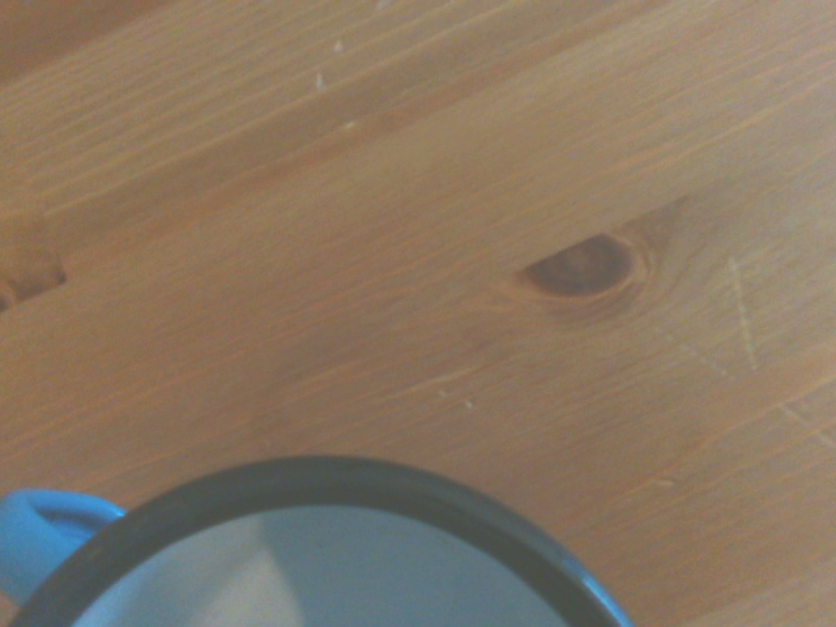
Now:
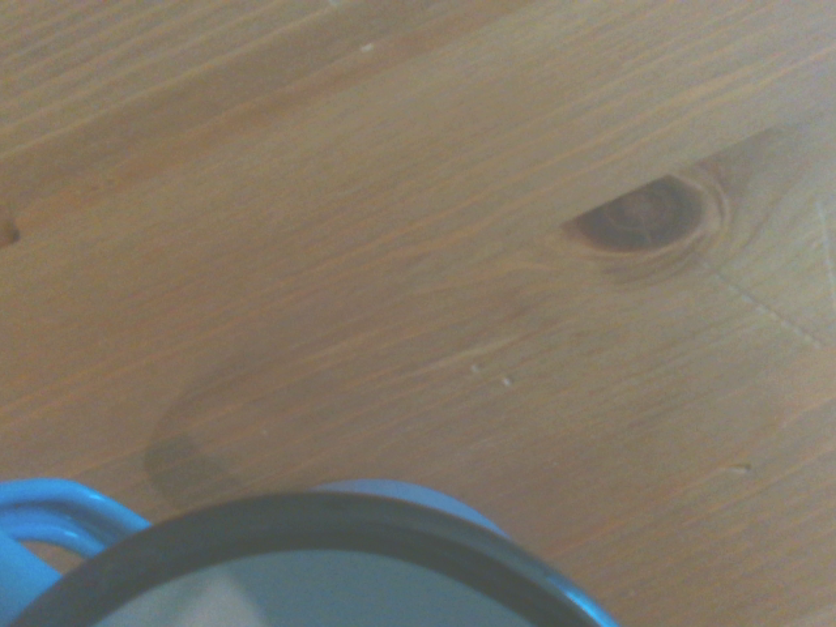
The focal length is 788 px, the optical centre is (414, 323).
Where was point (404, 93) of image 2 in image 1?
[383, 163]
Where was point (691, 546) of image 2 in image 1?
[624, 548]
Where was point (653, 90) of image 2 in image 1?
[591, 162]
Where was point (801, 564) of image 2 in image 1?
[719, 564]
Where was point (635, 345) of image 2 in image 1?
[576, 375]
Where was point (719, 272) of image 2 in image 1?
[647, 314]
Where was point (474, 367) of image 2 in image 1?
[440, 394]
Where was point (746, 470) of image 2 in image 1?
[671, 483]
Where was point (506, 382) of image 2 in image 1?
[467, 406]
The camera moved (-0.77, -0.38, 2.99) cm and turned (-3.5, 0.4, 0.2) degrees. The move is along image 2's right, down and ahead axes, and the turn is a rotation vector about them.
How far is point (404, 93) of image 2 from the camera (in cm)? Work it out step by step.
In image 1: (383, 163)
Lens distortion: small
Corrected for the turn = (383, 163) rotated by (3.5, -0.4, -0.2) degrees = (376, 112)
Disparity in x = 376 − 404 = -28 px
Pixels from centre = 376 − 414 = -38 px
Depth = (focal length × move right − pixels from centre × move ahead) ÷ disparity = (788 × (-0.77) − (-38) × 2.99) ÷ (-28) = (-606.76 − (-113.62)) ÷ (-28) = -493.14 ÷ (-28) = 17.6 cm
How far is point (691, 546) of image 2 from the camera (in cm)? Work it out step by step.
In image 1: (624, 548)
Lens distortion: small
Corrected for the turn = (624, 548) rotated by (3.5, -0.4, -0.2) degrees = (616, 496)
Disparity in x = 616 − 691 = -75 px
Pixels from centre = 616 − 414 = 202 px
Depth = (focal length × move right − pixels from centre × move ahead) ÷ disparity = (788 × (-0.77) − 202 × 2.99) ÷ (-75) = (-606.76 − 603.98) ÷ (-75) = -1210.74 ÷ (-75) = 16.1 cm
